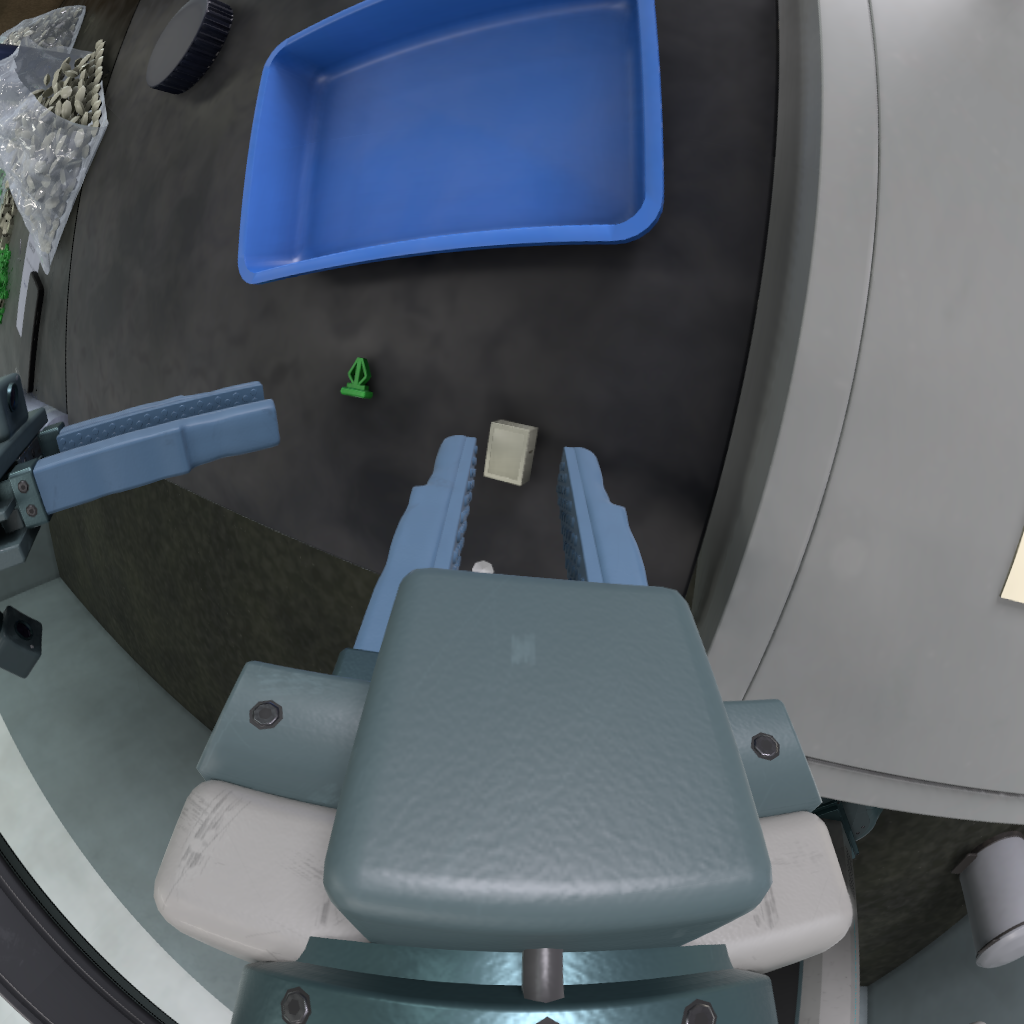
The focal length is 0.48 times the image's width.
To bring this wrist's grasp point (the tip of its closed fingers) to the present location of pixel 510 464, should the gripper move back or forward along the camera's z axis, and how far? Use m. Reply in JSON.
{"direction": "forward", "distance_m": 0.021}

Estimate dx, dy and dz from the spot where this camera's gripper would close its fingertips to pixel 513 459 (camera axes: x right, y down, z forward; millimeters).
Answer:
(-1, -4, 19)

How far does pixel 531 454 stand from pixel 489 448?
1.6 centimetres

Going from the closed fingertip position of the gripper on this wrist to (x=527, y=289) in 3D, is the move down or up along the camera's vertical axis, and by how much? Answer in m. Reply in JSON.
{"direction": "up", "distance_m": 0.069}

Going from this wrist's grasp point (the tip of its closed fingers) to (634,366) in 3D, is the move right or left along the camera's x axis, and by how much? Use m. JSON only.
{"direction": "right", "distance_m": 0.042}

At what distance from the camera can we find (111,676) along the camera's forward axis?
2.18 metres

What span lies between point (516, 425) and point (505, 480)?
0.02 metres

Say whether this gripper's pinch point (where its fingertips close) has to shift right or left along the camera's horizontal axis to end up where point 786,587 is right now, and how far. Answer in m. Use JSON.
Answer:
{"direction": "right", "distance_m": 0.079}

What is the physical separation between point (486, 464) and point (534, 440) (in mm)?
21

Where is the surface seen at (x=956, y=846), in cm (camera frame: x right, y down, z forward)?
(131.1, 98.7, 78.2)

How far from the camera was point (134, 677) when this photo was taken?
2.25 m

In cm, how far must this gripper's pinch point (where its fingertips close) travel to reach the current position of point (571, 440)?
2.9

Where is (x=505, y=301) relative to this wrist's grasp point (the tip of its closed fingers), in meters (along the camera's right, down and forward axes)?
(-0.004, -0.065, 0.013)

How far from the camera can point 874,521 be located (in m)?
0.11

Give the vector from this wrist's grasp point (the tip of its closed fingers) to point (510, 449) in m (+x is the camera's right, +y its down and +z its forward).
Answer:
(-0.003, -0.007, 0.019)

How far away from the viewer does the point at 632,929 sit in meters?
0.02

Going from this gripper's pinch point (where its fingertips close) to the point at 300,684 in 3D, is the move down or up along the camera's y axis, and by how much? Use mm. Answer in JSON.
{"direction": "down", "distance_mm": 40}

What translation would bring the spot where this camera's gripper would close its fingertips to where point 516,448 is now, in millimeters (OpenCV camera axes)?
(0, -8, 18)

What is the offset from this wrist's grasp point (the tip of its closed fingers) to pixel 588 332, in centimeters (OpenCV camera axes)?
(2.6, -4.9, 0.4)

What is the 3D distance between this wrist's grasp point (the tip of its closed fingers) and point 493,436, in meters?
0.03
